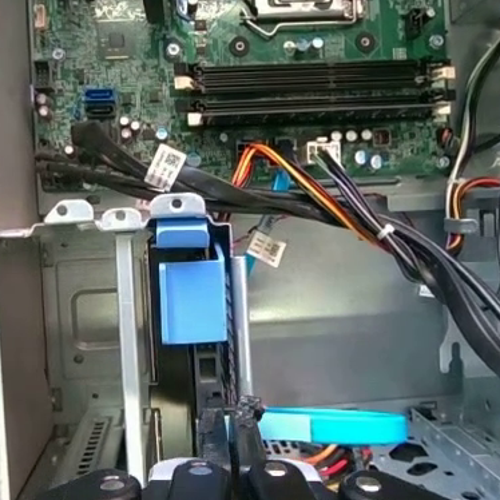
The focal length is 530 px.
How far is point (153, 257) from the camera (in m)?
0.171
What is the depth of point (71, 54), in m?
0.305
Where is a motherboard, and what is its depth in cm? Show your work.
Location: (203, 26)
Opposite edges: (32, 38), (445, 38)
Size in the image = 445 − 32 = 413 px
Physical size ≈ 24.4 cm
Distance = focal length × physical size / size in the image = 530 × 24.4 / 413 = 31.3 cm
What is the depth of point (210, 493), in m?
0.102
